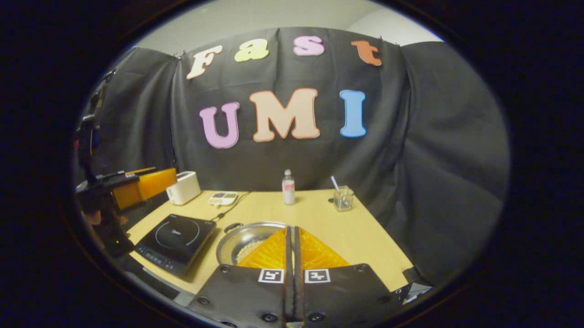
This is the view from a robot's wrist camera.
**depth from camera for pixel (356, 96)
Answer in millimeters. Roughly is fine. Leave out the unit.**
706

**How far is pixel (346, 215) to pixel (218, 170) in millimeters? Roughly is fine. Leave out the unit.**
782

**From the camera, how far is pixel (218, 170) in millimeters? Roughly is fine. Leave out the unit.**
846

